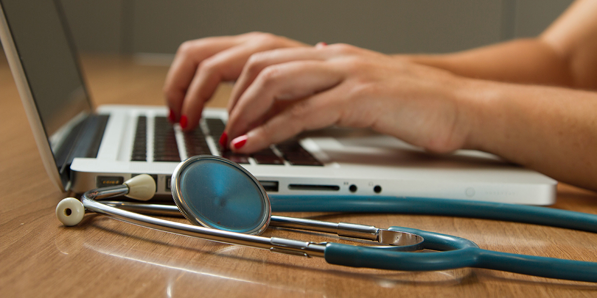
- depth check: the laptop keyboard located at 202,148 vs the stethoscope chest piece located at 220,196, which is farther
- The laptop keyboard
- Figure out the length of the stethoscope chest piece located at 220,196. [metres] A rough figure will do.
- 0.04 metres
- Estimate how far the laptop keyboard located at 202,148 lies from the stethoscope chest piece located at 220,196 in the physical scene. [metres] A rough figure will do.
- 0.12 metres
